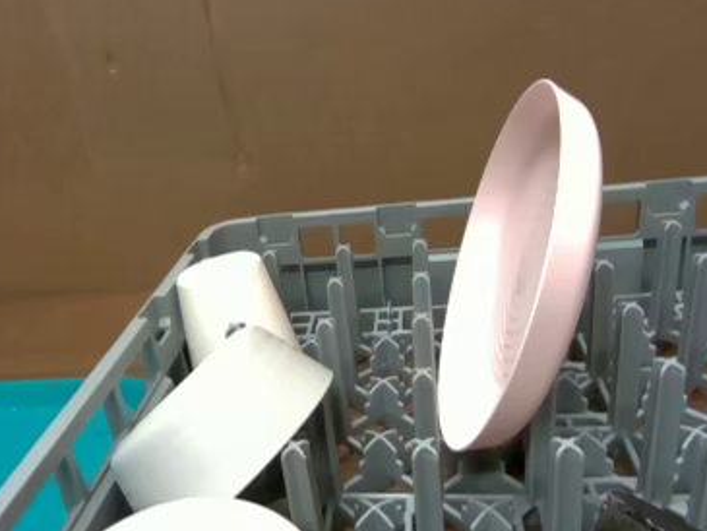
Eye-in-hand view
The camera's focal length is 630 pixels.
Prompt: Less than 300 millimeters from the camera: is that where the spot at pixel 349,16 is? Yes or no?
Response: No

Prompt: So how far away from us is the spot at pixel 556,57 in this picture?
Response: 554 millimeters

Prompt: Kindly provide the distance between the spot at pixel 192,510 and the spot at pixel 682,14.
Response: 533 millimeters

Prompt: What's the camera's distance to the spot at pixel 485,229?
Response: 399 millimeters

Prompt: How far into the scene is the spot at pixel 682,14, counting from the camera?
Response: 536 millimeters

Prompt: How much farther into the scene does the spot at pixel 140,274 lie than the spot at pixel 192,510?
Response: 442 millimeters

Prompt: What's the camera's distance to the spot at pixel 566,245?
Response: 230 millimeters

